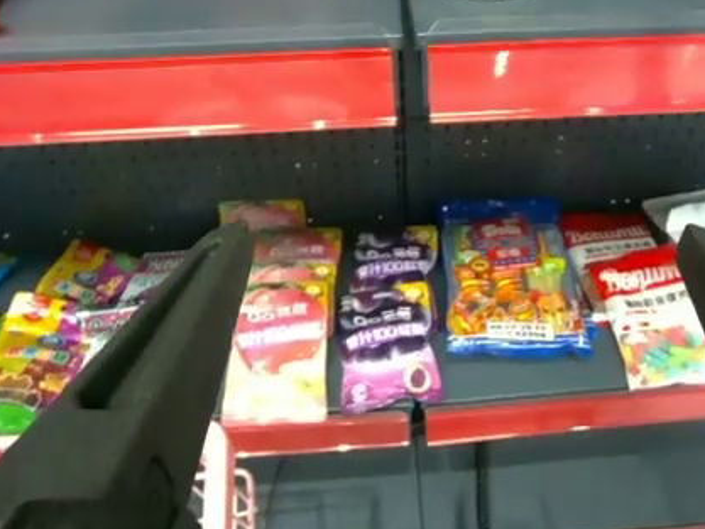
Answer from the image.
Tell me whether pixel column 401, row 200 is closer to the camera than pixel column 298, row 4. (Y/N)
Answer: N
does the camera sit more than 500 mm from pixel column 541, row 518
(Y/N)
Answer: Y
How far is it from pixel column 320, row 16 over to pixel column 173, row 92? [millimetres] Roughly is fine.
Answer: 87
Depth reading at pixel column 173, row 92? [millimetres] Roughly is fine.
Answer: 292
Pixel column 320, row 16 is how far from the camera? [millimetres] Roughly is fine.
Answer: 301
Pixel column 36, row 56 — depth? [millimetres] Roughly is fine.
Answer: 295
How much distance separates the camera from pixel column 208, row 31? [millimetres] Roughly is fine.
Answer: 293
